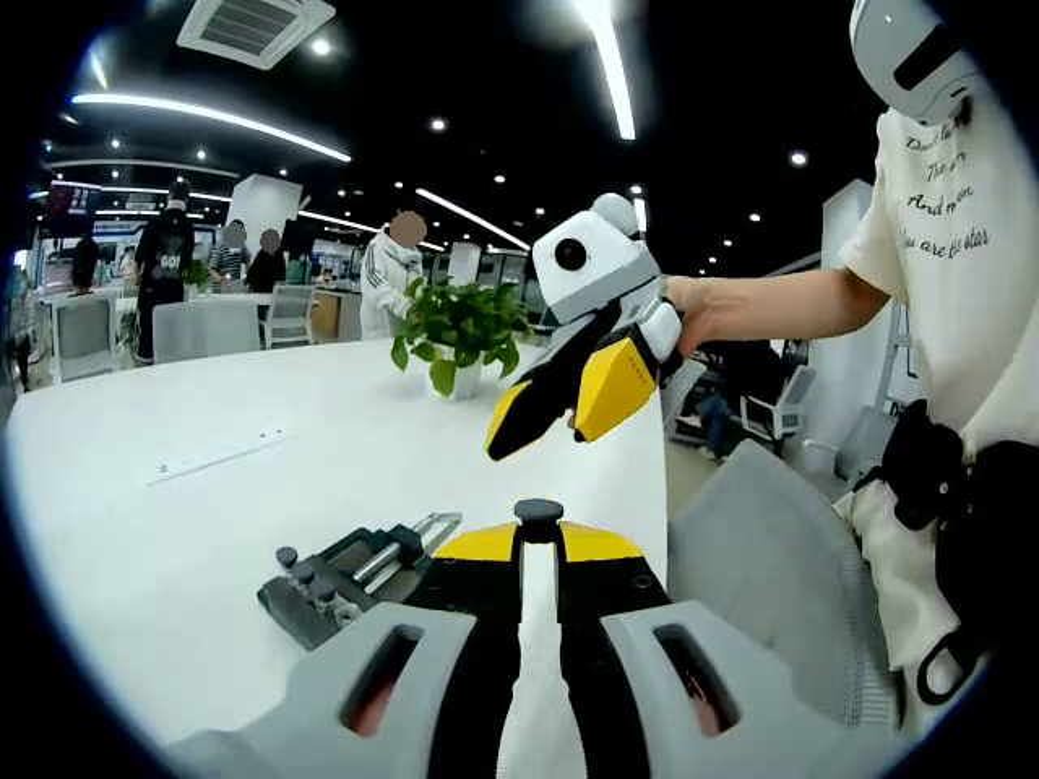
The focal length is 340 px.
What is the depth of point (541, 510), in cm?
12.1
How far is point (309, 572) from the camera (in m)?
0.17
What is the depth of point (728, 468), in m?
0.39
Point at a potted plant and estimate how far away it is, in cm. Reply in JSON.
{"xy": [460, 328], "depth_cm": 76.2}
